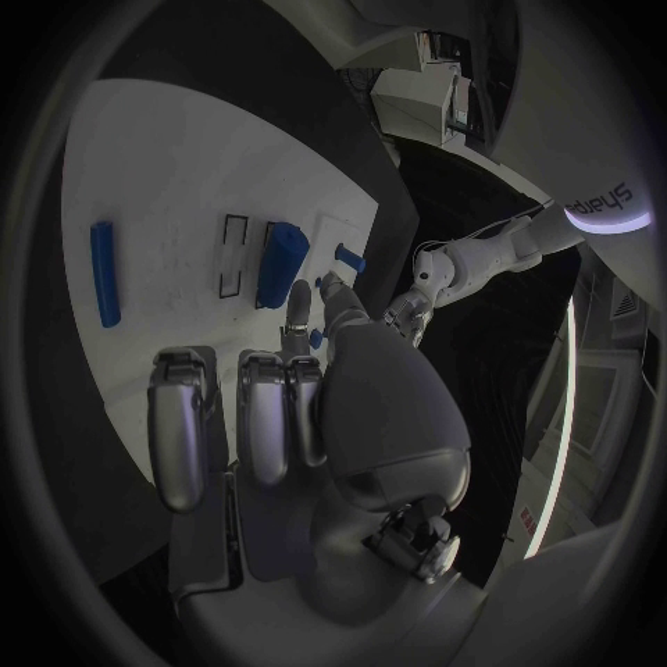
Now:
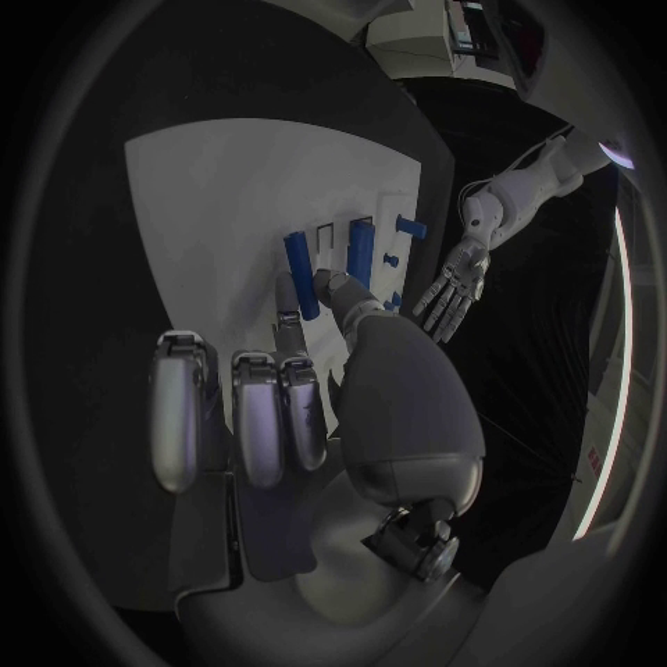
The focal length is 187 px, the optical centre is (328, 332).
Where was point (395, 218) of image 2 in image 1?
[335, 245]
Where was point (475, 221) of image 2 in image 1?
[424, 274]
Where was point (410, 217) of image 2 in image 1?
[355, 251]
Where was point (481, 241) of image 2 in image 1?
[427, 295]
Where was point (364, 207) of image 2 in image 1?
[298, 219]
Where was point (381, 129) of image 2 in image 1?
[337, 150]
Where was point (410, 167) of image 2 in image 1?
[364, 202]
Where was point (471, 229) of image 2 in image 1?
[419, 282]
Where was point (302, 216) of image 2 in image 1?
[219, 201]
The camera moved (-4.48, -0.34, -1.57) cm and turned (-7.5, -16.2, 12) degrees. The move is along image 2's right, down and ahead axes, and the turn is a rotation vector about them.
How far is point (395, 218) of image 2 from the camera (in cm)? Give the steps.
Match in image 1: (335, 245)
Lens distortion: too large to triangulate
Depth ≈ 25.2 cm
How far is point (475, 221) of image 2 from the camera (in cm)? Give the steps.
Match in image 1: (424, 274)
Lens distortion: too large to triangulate
Depth ≈ 30.9 cm
